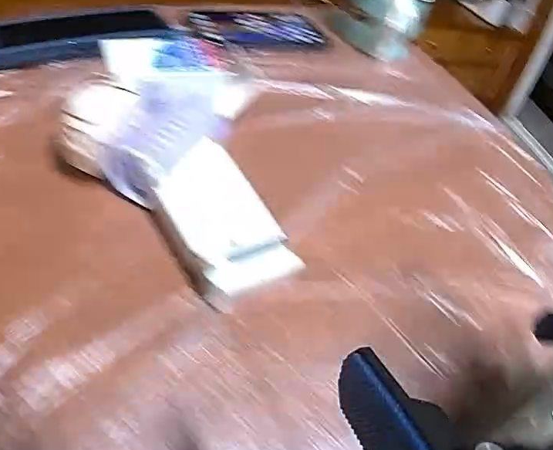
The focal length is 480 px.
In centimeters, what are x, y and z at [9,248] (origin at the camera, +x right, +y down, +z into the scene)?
(-13.7, 1.2, 21.7)

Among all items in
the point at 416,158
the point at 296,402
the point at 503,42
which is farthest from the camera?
the point at 503,42

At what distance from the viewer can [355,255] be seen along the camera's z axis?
0.944ft

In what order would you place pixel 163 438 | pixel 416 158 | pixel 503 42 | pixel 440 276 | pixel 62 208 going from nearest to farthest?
pixel 163 438 → pixel 62 208 → pixel 440 276 → pixel 416 158 → pixel 503 42

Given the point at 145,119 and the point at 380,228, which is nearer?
the point at 145,119

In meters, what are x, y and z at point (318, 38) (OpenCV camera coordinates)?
(0.050, -0.189, 0.462)

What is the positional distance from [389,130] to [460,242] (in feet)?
0.391

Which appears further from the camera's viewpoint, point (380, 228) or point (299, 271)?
point (380, 228)

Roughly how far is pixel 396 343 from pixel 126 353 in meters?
0.146

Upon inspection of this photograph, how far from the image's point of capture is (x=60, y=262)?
0.222 meters

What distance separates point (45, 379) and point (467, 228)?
0.301 meters

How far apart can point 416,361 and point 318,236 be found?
0.095m

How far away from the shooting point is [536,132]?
2.539 meters

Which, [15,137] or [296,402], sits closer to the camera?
[296,402]

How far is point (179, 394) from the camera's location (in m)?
0.199

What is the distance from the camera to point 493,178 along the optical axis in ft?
1.316

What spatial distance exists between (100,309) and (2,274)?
0.055 meters

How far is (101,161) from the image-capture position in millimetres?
242

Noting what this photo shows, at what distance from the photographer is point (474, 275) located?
1.019 ft

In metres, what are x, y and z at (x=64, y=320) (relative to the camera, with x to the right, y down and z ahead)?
(-0.098, 0.046, 0.203)

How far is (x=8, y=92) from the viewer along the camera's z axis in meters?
0.295

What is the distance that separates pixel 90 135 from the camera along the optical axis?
9.12 inches

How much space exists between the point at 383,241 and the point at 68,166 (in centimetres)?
20.4
